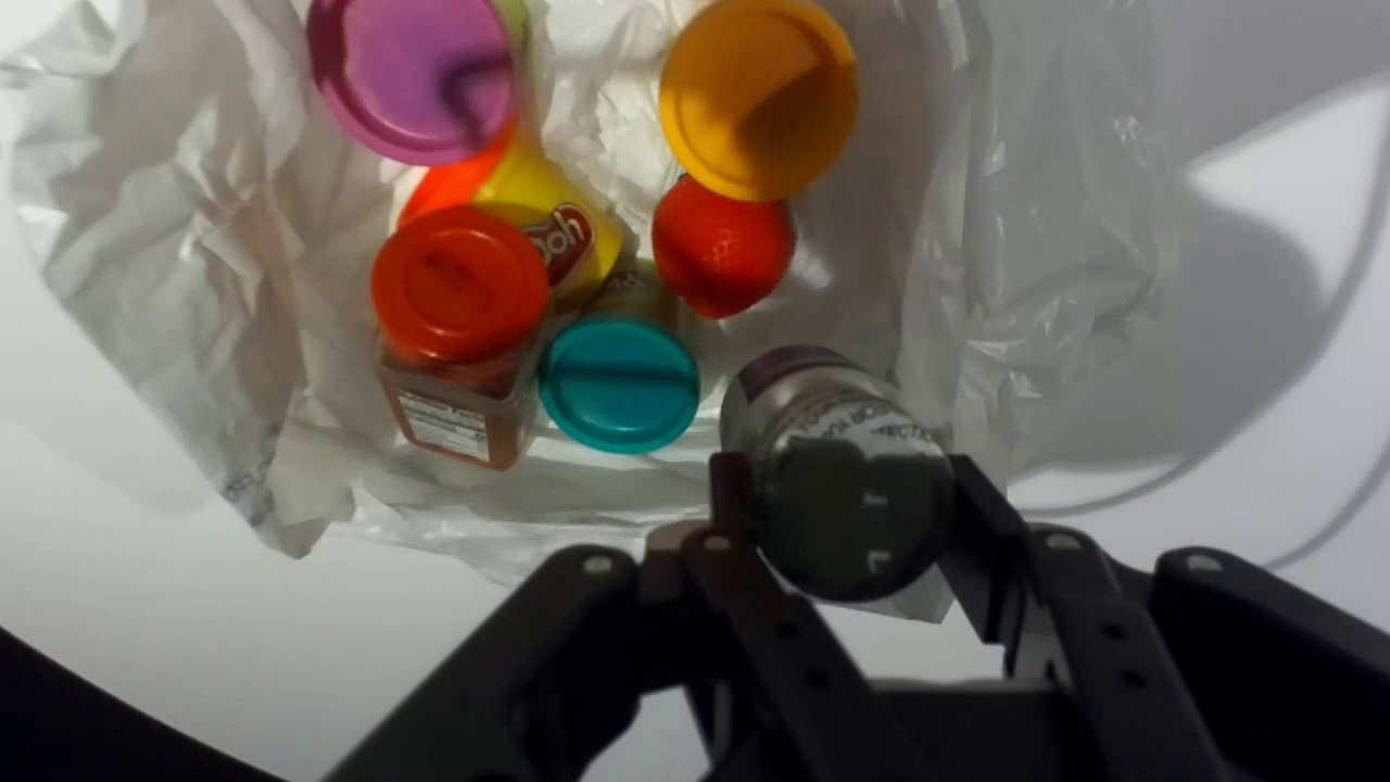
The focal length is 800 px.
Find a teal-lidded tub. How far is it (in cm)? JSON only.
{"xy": [619, 385], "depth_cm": 24.3}
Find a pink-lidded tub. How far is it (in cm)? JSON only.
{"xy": [413, 76], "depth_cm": 19.9}
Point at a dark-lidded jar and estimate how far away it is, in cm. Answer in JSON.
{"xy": [809, 395], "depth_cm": 15.9}
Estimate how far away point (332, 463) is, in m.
0.236
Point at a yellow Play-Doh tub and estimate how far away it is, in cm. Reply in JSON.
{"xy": [543, 218], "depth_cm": 23.3}
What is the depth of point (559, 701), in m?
0.100
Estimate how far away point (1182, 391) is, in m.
0.307
